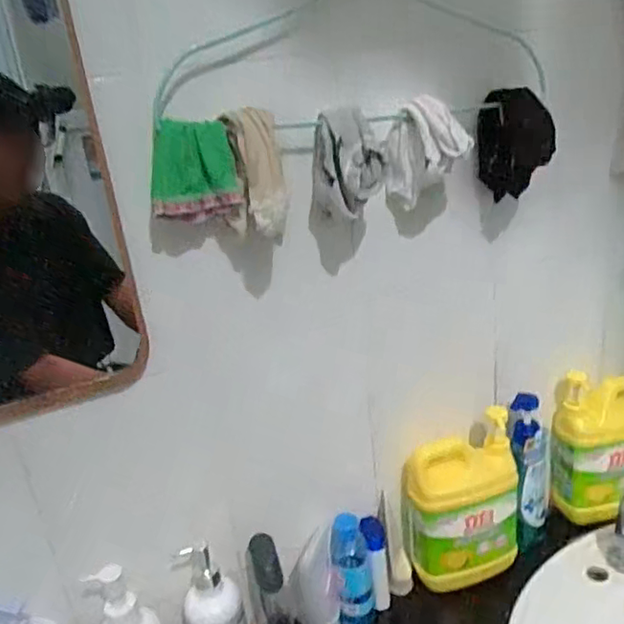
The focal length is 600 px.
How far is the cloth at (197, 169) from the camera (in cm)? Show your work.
Opposite edges: (197, 121), (197, 221)
True size ≈ 9.4 cm
Size in pixels = 221 - 121 = 100 px
Depth = focal length · true size / size in pixels = 600 · 9.4 / 100 = 56.4 cm
